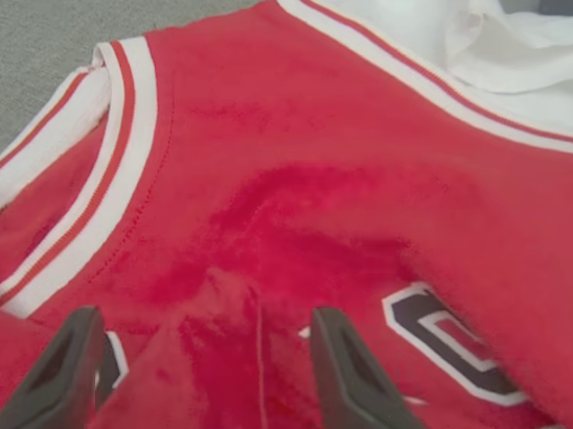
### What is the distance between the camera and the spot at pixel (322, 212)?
14.2 cm

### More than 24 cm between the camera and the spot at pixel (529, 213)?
nope

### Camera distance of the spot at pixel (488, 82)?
17.8 cm

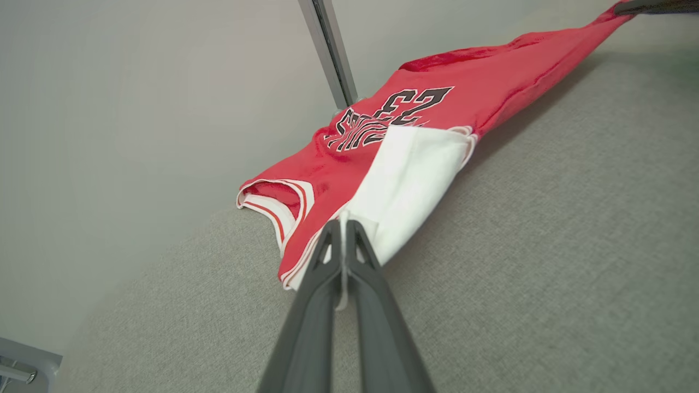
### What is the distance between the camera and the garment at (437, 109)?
28.6 cm

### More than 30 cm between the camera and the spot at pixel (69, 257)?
yep

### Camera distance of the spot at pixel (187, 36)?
44.8 cm

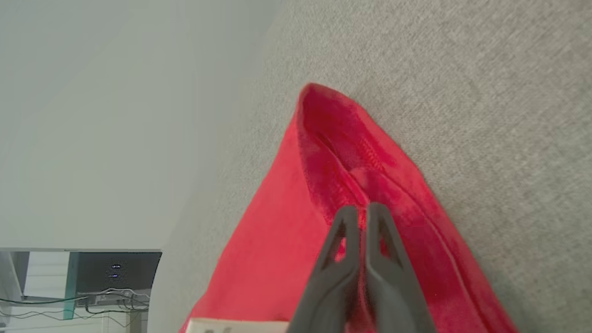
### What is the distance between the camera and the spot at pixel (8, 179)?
87.9 cm

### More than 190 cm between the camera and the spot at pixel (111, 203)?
nope

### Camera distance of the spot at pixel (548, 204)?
8.5 cm

